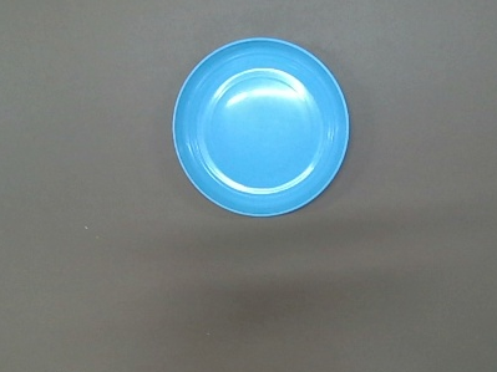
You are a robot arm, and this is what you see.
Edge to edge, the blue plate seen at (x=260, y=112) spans 8 inches.
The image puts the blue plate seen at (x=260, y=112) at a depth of 22 inches.
